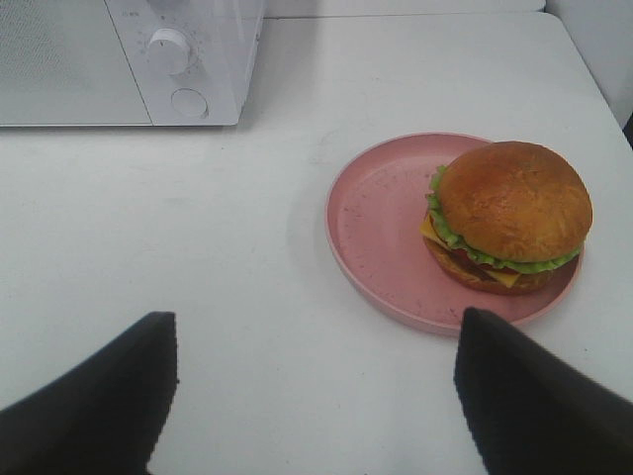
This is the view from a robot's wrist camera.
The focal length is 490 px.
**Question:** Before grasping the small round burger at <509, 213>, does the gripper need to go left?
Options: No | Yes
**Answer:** No

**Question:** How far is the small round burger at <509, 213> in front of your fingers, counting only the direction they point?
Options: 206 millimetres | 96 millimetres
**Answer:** 206 millimetres

